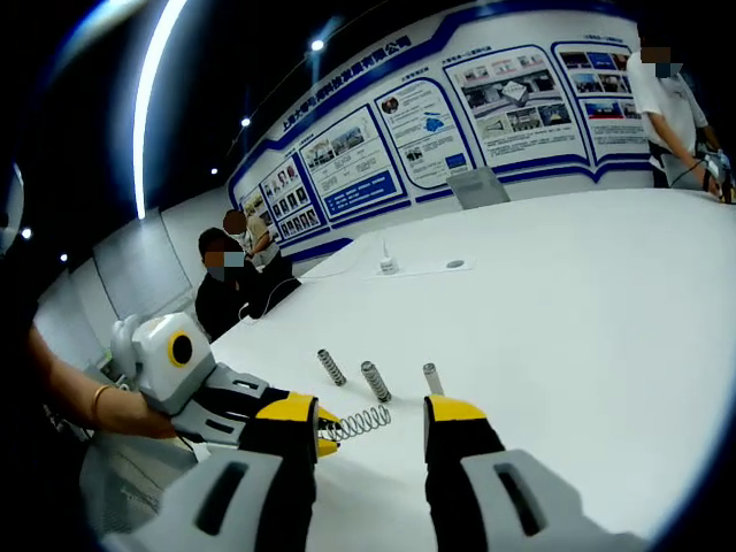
Distance from point (319, 87) to point (558, 419) (meters)? A rough figure will do. Number only.
3.13
how far away is point (546, 205) from point (464, 342)
(Unit: meters) A rough figure will do. Number only.
0.71
Depth estimate for point (546, 205), please. (Unit: meters) A rough figure will do. Number only.
0.65
Judging from the image, how far is point (374, 220) from point (500, 404) (meters)? A rough figure will do. Number only.
2.68
what depth is point (519, 119) at
(Unit: meters) A rough figure will do. Number only.
1.33
6 m: is point (374, 220) farther than that from the camera?
No
